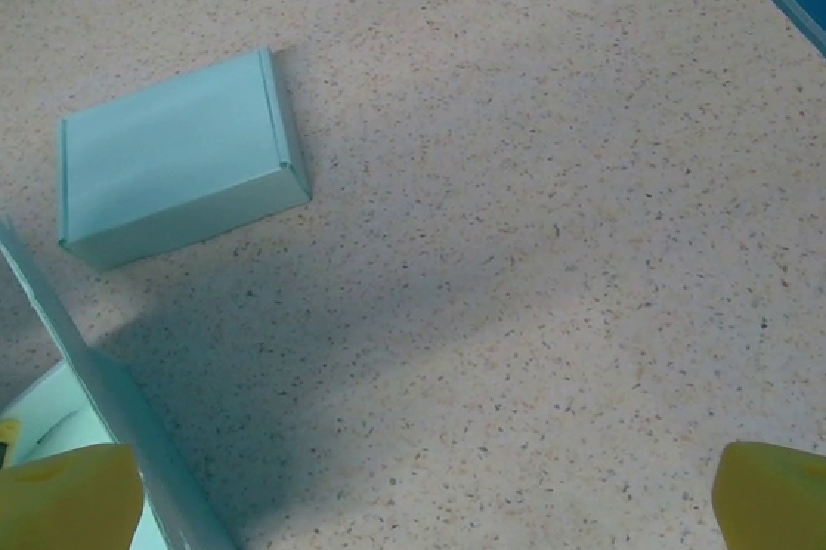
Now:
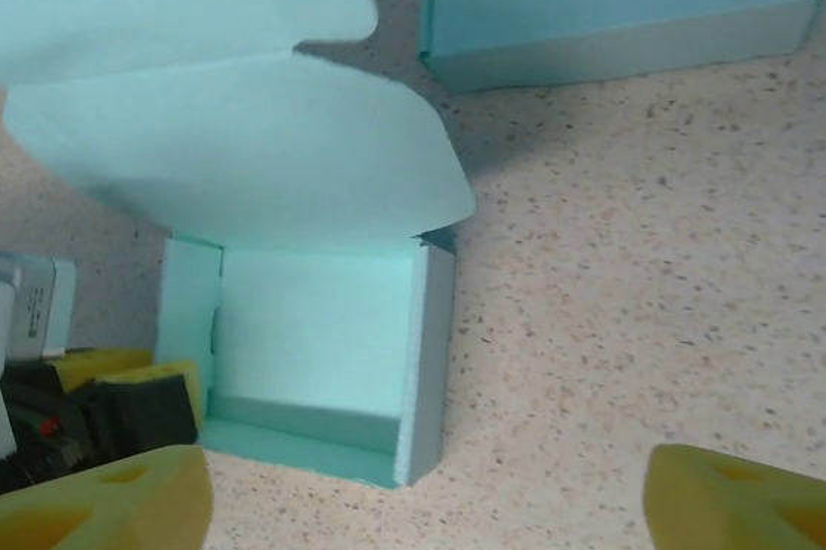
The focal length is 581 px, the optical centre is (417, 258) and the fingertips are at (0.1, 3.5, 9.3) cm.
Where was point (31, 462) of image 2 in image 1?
out of view
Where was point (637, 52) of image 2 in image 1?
[215, 216]
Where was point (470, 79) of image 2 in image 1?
[108, 256]
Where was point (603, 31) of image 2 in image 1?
[179, 205]
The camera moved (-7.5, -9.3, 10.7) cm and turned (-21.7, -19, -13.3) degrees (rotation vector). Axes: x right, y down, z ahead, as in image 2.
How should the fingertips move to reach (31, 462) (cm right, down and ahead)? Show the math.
Same point in image 1: out of view, so can't triangulate
Estimated depth ≈ 22.3 cm
Right of the camera ≈ -15.0 cm
Down from the camera ≈ 7.9 cm
Offset = (right, down, depth) − fingertips = (-15.0, 7.9, 22.3) − (0.1, 3.5, 9.3) = (-15.1, 4.4, 13.0) cm
If I closed now, would that point be between the fingertips? no
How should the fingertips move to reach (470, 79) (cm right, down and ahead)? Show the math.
Same point in image 1: (108, 256)
Lens distortion: small
With the camera's turn undone = (108, 256) rotated by (21.7, 19, 13.3) degrees = (342, -13)
Disparity in x = 342 − 470 = -128 px
Pixels from centre = 342 − 417 = -75 px
Depth = (focal length × move right − pixels from centre × move ahead) ÷ disparity = (581 × (-7.5) − (-75) × 10.7) ÷ (-128) = (-4357.5 − (-802.5)) ÷ (-128) = -3555 ÷ (-128) = 27.8 cm
Right of the camera = (x − centre x) × depth ÷ focal length = (470 − 417) × 27.8 ÷ 581 = 2.5 cm
Down from the camera = (y − centre y) × depth ÷ focal length = (79 − 258) × 27.8 ÷ 581 = -8.6 cm
Offset = (right, down, depth) − fingertips = (2.5, -8.6, 27.8) − (0.1, 3.5, 9.3) = (2.4, -12.1, 18.5) cm
If I closed now, would that point be between the fingertips? no
